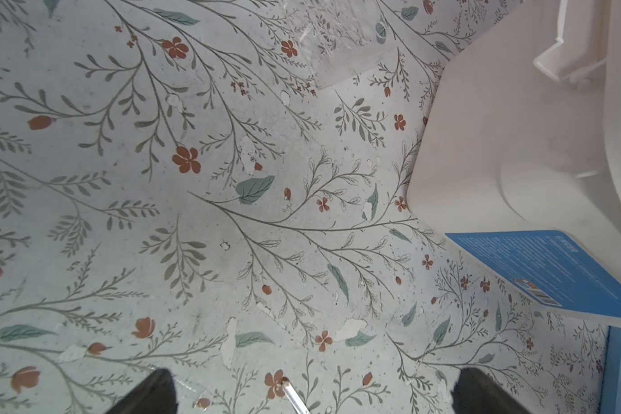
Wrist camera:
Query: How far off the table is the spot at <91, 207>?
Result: 0.0 centimetres
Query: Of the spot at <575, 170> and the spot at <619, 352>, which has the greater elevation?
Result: the spot at <575, 170>
